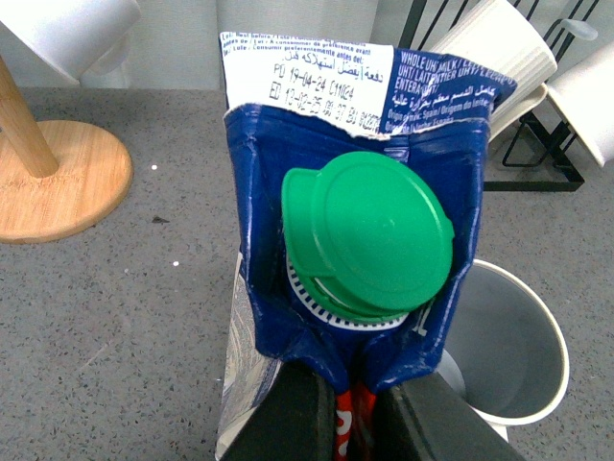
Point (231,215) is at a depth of 12.8 inches.
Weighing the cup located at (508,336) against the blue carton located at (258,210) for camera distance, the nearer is the blue carton.
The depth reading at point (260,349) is 3.0 inches.
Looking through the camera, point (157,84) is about 16.3 inches away.
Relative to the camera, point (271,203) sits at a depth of 2.9 inches.
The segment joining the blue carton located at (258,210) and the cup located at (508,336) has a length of 7.9 inches.
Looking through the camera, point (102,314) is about 10.1 inches away.
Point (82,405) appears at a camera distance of 8.8 inches.
